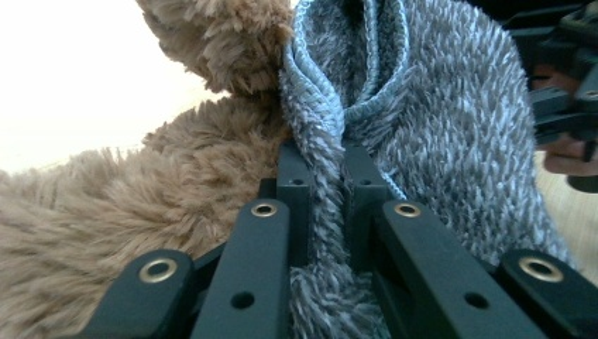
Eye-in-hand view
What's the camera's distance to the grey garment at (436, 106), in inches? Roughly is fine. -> roughly 4 inches
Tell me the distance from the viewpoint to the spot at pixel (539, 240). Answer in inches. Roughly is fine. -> roughly 3 inches
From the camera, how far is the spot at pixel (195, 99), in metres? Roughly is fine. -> roughly 0.25 metres
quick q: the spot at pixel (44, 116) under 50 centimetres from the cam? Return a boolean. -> true
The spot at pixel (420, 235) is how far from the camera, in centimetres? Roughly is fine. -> roughly 7 centimetres
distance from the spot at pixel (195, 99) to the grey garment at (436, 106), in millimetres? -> roughly 194 millimetres
